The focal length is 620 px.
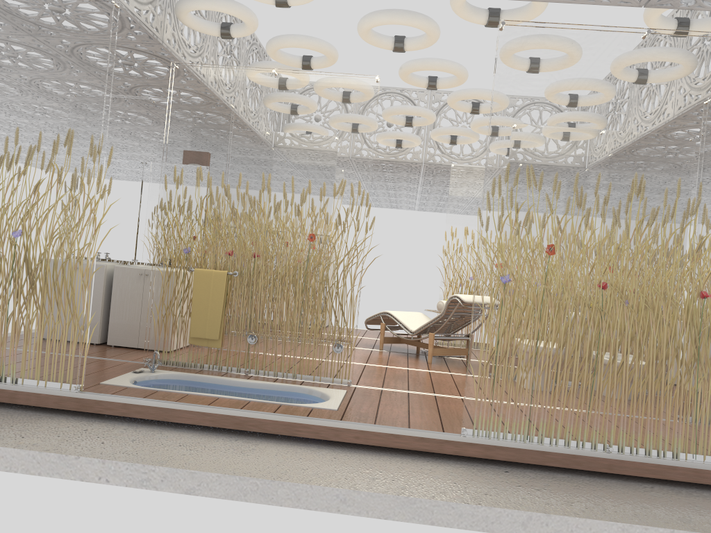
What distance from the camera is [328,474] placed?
3.40m

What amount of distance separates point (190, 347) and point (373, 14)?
3169mm

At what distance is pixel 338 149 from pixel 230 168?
93cm

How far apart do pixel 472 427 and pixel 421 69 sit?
371cm

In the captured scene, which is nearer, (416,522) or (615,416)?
(416,522)

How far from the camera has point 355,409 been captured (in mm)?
4299

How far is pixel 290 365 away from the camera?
17.0 feet

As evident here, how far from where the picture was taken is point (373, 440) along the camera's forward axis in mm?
3882

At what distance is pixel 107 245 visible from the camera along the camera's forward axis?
21.6 ft

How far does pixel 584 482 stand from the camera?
3.68 meters

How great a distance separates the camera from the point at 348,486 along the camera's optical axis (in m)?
3.25

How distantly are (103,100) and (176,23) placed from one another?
201cm

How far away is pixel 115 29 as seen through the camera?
162 inches

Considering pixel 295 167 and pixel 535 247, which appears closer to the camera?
pixel 535 247

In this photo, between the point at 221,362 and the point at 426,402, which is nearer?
the point at 426,402

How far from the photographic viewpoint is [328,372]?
5.15 meters

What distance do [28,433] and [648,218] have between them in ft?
12.9

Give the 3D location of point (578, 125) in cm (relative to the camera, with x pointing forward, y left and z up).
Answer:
(378, -137, 87)

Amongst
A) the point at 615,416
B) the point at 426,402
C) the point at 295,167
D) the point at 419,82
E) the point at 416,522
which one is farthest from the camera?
the point at 419,82

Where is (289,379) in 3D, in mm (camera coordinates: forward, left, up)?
(5173, 551, -954)

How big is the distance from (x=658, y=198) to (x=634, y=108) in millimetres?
569

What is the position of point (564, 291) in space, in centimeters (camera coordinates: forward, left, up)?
(378, -128, -15)

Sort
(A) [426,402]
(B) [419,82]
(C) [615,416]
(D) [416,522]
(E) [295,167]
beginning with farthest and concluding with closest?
1. (B) [419,82]
2. (E) [295,167]
3. (A) [426,402]
4. (C) [615,416]
5. (D) [416,522]
